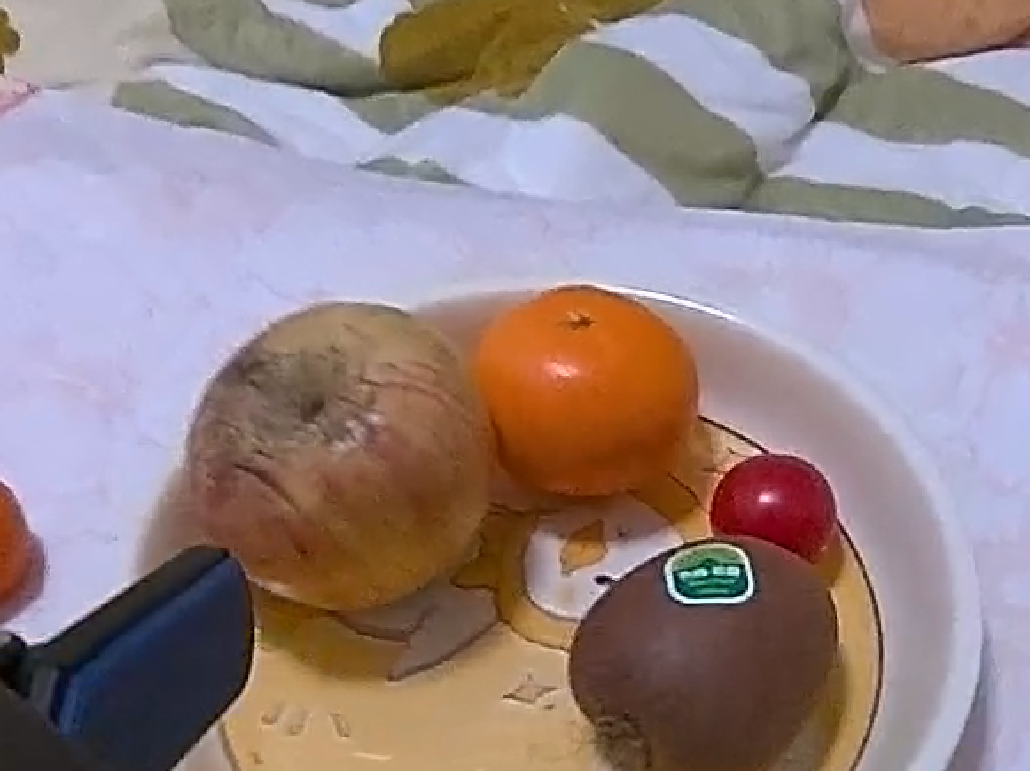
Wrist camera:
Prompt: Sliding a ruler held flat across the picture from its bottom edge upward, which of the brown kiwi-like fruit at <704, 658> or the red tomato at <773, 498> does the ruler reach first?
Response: the brown kiwi-like fruit

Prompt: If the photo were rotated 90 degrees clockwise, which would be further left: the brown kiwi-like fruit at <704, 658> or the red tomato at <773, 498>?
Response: the brown kiwi-like fruit

